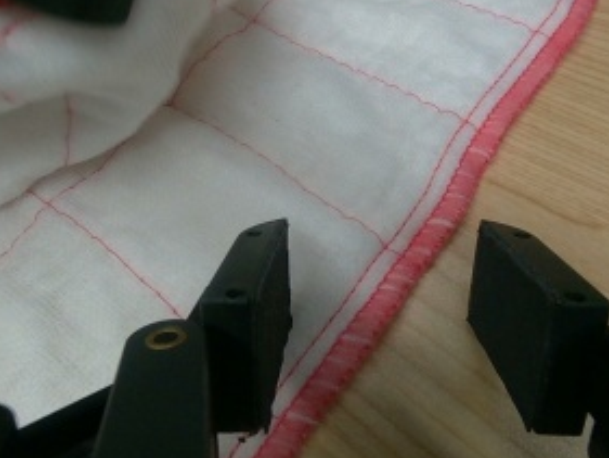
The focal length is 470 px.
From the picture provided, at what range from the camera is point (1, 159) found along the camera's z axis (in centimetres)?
13.8

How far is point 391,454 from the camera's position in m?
0.095

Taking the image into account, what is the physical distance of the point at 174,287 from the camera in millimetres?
120

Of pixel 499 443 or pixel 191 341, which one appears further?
pixel 499 443

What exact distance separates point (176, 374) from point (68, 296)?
0.073 meters

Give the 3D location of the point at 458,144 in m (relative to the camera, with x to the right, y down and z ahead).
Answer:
(0.044, -0.024, 0.131)

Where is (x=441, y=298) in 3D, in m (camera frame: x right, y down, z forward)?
(0.033, 0.017, 0.110)

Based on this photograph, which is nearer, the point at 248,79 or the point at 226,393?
the point at 226,393

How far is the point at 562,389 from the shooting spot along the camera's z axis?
0.061m

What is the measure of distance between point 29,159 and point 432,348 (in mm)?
121

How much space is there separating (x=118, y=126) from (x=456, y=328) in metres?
0.109

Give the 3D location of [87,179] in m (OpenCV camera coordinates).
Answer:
(-0.063, -0.014, 0.141)

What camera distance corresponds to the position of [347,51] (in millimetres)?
155

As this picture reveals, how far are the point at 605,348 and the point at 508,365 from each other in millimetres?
16

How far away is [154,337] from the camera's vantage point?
2.84 inches

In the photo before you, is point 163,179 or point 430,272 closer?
point 430,272

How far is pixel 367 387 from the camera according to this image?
0.102m

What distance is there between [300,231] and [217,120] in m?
0.048

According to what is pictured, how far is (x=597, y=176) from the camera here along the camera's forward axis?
121mm

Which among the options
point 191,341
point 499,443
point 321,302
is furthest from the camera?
point 321,302

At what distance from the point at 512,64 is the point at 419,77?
0.030m

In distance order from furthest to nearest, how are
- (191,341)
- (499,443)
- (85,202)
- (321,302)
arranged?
(85,202), (321,302), (499,443), (191,341)

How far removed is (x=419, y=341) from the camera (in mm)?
105
